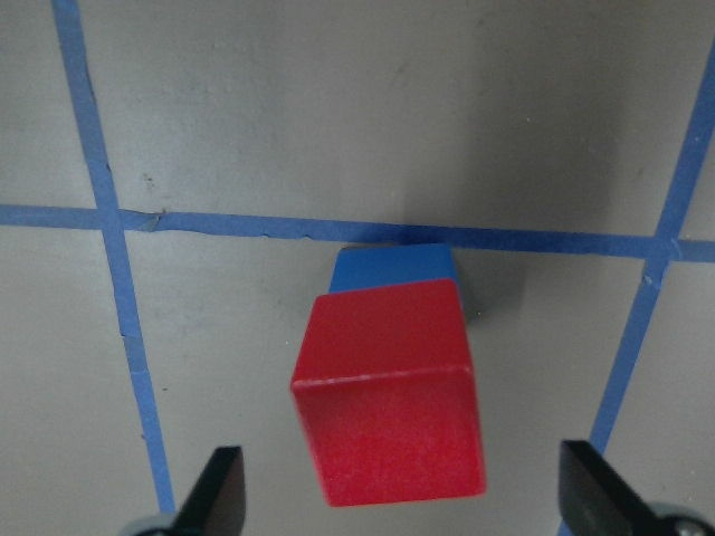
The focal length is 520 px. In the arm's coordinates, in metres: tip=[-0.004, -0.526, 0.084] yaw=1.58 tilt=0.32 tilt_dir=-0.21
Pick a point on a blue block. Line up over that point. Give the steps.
Blue block: at (361, 267)
Where the gripper would land: (399, 458)
Gap right in the picture: about -0.016 m
Gap up in the picture: about 0.036 m
Picture right, in the arm's axes = (cos(yaw), sin(yaw)) = (cos(1.58), sin(1.58)) = (-0.009, 1.000)
Picture up, in the arm's axes = (-sin(yaw), cos(yaw)) = (-1.000, -0.009)
Move = gap right * picture right + gap up * picture up = -0.016 * (-0.009, 1.000) + 0.036 * (-1.000, -0.009) = (-0.036, -0.016) m
Goal = tip + move = (-0.004, -0.526) + (-0.036, -0.016) = (-0.040, -0.542) m
Length of the move = sqrt((-0.036)^2 + (-0.016)^2) = 0.039 m
Lined up before the move (within 0.02 m)? 0.039 >= 0.02, so no
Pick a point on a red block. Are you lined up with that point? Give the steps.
Red block: at (383, 380)
Where the gripper would land: (399, 458)
Gap right in the picture: about -0.005 m
Gap up in the picture: about 0.036 m
Picture right, in the arm's axes = (cos(yaw), sin(yaw)) = (cos(1.58), sin(1.58)) = (-0.009, 1.000)
Picture up, in the arm's axes = (-sin(yaw), cos(yaw)) = (-1.000, -0.009)
Move = gap right * picture right + gap up * picture up = -0.005 * (-0.009, 1.000) + 0.036 * (-1.000, -0.009) = (-0.036, -0.005) m
Goal = tip + move = (-0.004, -0.526) + (-0.036, -0.005) = (-0.040, -0.531) m
Length of the move = sqrt((-0.036)^2 + (-0.005)^2) = 0.036 m
Lined up (within 0.02 m)? 0.036 >= 0.02, so no
